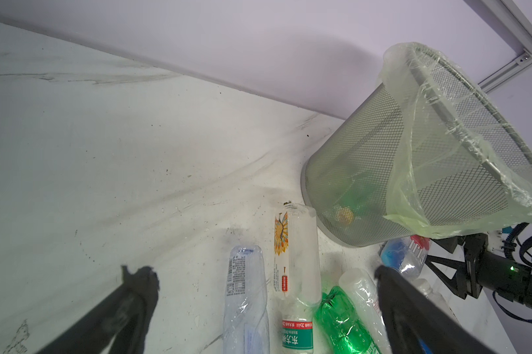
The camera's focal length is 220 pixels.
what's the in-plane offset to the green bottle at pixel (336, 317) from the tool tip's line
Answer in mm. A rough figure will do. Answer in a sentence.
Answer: To line the gripper up with the green bottle at pixel (336, 317), it should move 98 millimeters right and 258 millimeters down.
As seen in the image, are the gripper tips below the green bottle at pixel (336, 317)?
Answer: No.
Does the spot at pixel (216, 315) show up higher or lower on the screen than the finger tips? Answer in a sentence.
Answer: In the 2D image, the spot at pixel (216, 315) appears lower than the finger tips.
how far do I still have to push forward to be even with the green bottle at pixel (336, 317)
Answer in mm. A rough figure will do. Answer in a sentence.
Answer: Projected onto the approach axis, the distance from the fingertips to the green bottle at pixel (336, 317) comes to 124 millimeters.
